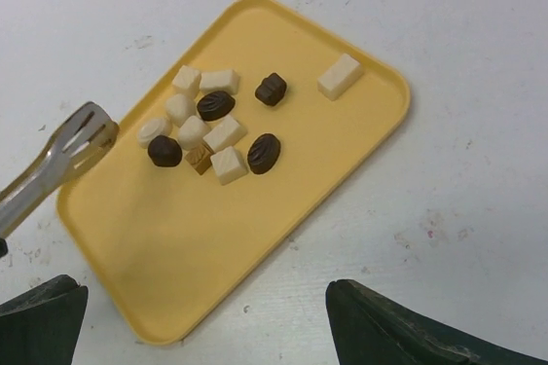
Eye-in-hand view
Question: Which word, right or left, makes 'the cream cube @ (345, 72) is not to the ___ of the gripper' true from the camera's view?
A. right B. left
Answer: B.

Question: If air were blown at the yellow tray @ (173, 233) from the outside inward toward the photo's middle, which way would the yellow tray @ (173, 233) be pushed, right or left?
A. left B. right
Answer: B.

